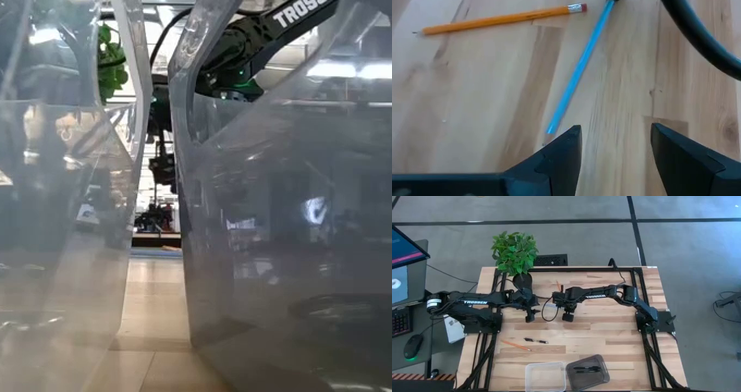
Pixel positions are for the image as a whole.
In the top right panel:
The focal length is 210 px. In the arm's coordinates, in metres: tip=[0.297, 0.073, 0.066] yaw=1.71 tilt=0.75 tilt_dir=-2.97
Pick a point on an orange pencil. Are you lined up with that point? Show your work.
Orange pencil: pixel (500, 19)
Where the gripper would land if lowered straight down: (611, 153)
Gap right in the image ≈ -0.117 m
Gap up in the image ≈ 0.142 m
Image right, in the arm's axes = (cos(yaw), sin(yaw)) = (cos(1.71), sin(1.71)) = (-0.139, 0.990)
Image up, in the arm's axes = (-sin(yaw), cos(yaw)) = (-0.990, -0.139)
Move = gap right × image right + gap up × image up = -0.117 × (-0.139, 0.990) + 0.142 × (-0.990, -0.139) = (-0.124, -0.136) m
Goal = tip + move = (0.297, 0.073) + (-0.124, -0.136) = (0.173, -0.063) m
Length of the move = √((-0.124)² + (-0.136)²) = 0.184 m
Lined up (within 0.02 m)? 0.184 ≥ 0.02, so no
